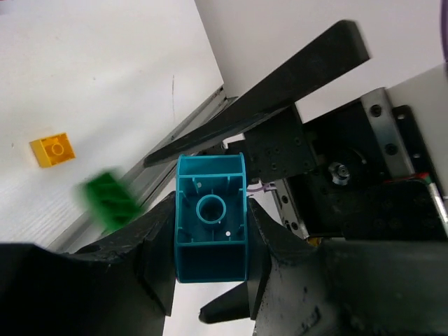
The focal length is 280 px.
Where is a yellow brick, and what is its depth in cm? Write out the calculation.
Location: (52, 149)
Edge pixels: (48, 136), (57, 164)
Size in pixels = sqrt((57 - 48)^2 + (164 - 136)^2) = 29 px
Physical size ≈ 3.2 cm
Distance from the camera = focal length * physical size / size in pixels = 280 * 3.2 / 29 = 30.9 cm
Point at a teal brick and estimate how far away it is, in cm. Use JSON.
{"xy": [210, 210], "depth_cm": 13.6}
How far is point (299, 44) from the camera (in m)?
0.661
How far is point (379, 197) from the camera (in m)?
0.146
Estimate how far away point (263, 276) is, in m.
0.079
